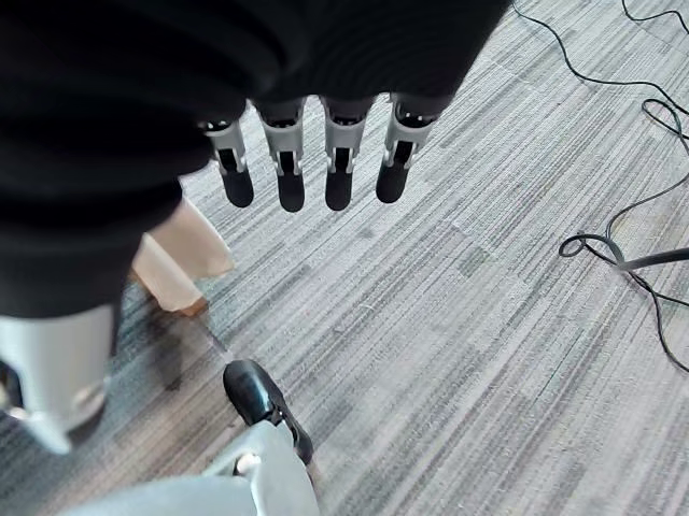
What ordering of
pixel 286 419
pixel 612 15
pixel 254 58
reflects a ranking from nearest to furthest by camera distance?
pixel 254 58 < pixel 286 419 < pixel 612 15

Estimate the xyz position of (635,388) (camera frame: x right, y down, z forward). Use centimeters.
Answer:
(53.1, 19.8, 59.8)

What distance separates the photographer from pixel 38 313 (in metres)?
0.143

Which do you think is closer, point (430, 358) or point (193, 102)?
point (193, 102)

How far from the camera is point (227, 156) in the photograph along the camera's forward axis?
0.459ft

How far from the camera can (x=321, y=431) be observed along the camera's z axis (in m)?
0.547

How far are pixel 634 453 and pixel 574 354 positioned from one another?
0.570ft

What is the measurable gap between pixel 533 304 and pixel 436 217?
253 millimetres

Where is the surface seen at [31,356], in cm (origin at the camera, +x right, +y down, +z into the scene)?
(-14.1, 3.7, 15.6)

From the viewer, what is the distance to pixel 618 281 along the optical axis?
0.685 m

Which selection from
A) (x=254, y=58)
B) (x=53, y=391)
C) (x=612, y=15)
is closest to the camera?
(x=254, y=58)

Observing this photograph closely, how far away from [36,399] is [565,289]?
784 mm

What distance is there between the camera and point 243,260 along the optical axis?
65.2cm

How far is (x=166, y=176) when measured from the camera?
81mm

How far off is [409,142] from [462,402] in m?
0.539

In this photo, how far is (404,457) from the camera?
1.772 feet

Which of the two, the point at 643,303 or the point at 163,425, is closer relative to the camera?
the point at 163,425

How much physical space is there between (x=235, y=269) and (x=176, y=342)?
0.165 meters

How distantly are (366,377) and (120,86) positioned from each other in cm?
56.8

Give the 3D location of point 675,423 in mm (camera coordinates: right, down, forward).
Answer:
(587, 253, 578)

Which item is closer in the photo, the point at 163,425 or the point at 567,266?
the point at 163,425

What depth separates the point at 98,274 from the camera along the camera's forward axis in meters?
0.136

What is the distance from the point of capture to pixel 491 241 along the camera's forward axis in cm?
70.0
